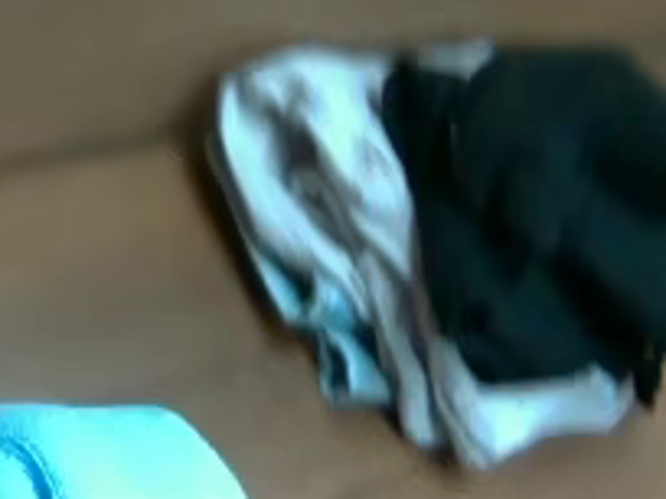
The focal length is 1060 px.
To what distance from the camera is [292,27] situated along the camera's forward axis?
2.194 feet

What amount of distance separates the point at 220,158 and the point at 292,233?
74 millimetres

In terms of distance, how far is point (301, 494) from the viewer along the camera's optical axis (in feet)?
2.07

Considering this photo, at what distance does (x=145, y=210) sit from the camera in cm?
68.6

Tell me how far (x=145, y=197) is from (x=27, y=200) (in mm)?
81

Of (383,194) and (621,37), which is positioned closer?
(383,194)

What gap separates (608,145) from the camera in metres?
0.65

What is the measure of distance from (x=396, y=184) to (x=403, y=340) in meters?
0.09

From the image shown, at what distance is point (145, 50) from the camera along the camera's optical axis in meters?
0.61

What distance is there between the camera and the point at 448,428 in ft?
2.17

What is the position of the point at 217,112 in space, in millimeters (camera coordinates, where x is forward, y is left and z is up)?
(672, 74, 86)

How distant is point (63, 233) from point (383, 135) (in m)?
0.20

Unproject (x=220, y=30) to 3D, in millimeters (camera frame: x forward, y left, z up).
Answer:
(630, 67, 128)

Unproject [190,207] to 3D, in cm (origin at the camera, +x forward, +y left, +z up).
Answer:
(70.5, 9.5, 2.8)

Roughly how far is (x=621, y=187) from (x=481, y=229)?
0.09 m

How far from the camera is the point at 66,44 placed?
0.56 metres

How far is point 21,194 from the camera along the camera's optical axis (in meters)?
0.65

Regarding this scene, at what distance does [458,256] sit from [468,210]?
27 millimetres

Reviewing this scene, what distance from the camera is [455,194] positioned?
0.62 metres

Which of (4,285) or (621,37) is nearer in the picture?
(4,285)
